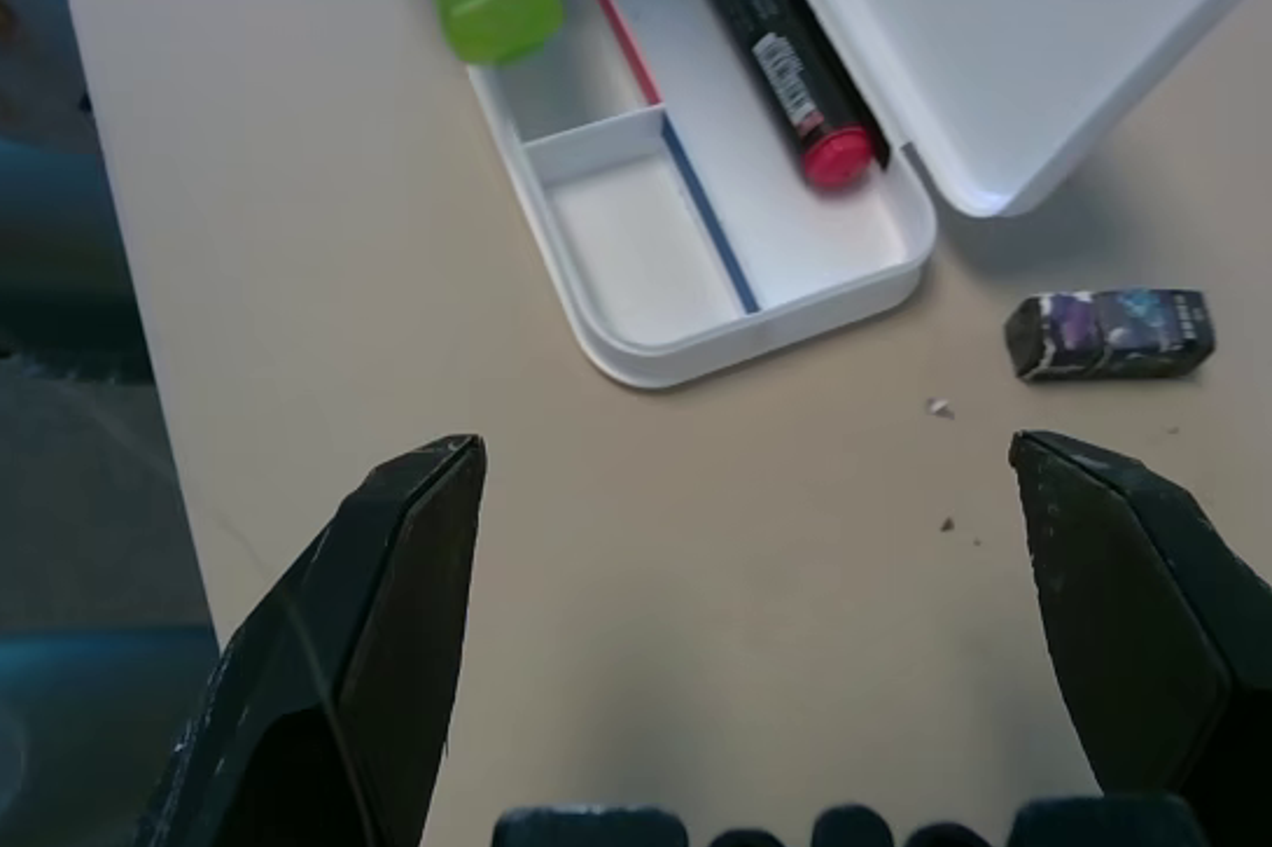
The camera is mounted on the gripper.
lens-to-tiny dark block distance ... 0.207 m.
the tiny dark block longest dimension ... 0.046 m.
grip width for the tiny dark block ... 0.020 m.
